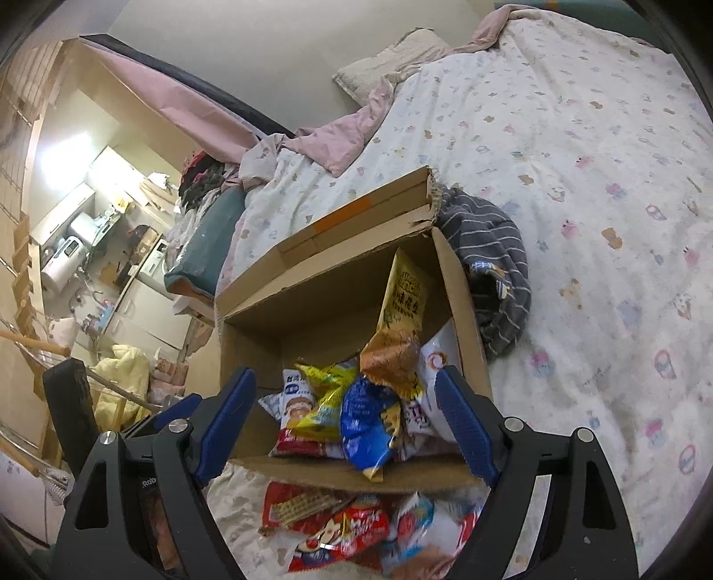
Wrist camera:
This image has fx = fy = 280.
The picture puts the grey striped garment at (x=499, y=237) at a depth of 24.5 centimeters.
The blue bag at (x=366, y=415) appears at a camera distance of 20.5 centimeters.
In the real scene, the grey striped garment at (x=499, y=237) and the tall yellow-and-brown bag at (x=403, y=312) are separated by 13.7 centimeters, point to point.
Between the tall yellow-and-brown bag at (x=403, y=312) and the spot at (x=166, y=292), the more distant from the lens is the spot at (x=166, y=292).
